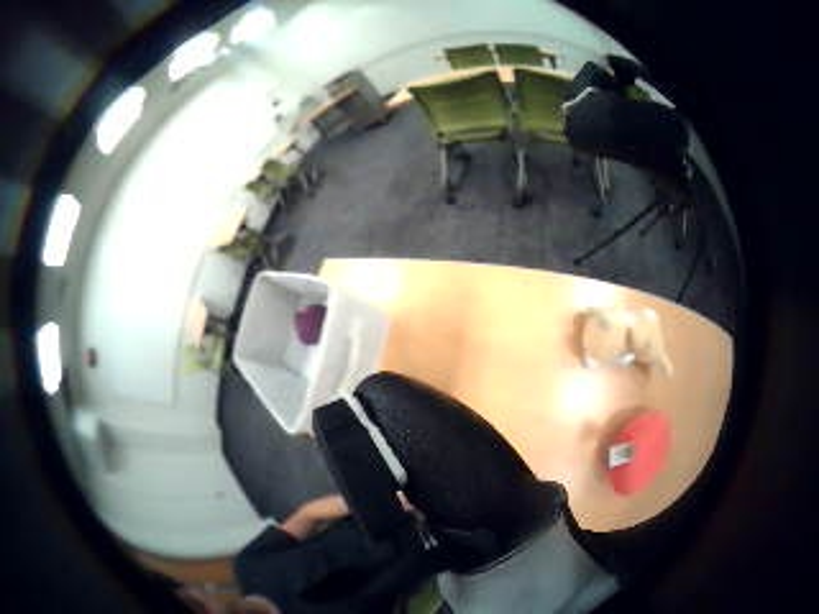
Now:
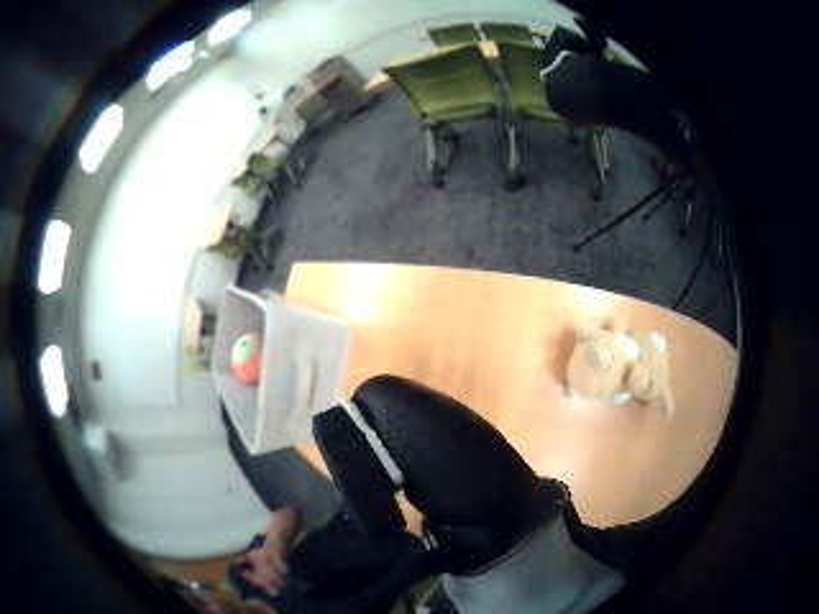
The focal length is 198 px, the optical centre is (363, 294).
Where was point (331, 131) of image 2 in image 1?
[345, 144]
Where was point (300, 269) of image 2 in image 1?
[331, 263]
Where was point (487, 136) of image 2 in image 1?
[497, 157]
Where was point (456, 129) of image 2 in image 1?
[468, 149]
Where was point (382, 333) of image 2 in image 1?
[421, 317]
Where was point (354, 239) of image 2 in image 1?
[367, 247]
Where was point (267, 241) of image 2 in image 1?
[276, 247]
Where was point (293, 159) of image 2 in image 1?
[306, 169]
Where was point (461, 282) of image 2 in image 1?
[491, 272]
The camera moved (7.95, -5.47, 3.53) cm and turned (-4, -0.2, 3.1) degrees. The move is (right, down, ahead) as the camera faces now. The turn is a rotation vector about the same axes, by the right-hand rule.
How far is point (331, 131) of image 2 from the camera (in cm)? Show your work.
In image 1: (345, 144)
Lens distortion: too large to triangulate
Estimated depth ≈ 247.0 cm
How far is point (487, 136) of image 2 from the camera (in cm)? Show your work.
In image 1: (497, 157)
Lens distortion: too large to triangulate
Estimated depth ≈ 104.3 cm
